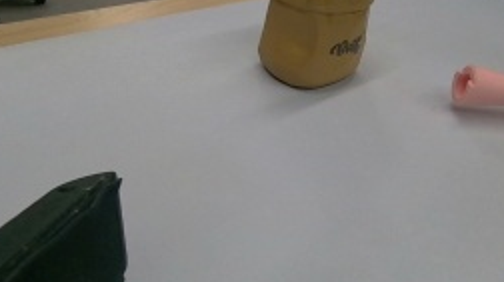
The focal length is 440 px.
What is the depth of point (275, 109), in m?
0.309
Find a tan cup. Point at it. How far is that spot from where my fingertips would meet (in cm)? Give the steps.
Where the fingertips would meet: pixel (319, 190), depth ≈ 11.4 cm
Tan cup: pixel (315, 21), depth ≈ 30.1 cm
Ahead = object depth - fingertip depth = 30.1 - 11.4 = 18.7 cm
Right of the fingertips ≈ 1.3 cm
Down from the fingertips ≈ -10.6 cm
Distance = √(ahead² + right² + down²) = √(18.7² + 1.3² + (-10.6)²) = 21.5 cm
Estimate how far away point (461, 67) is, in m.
0.398
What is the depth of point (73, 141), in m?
0.259
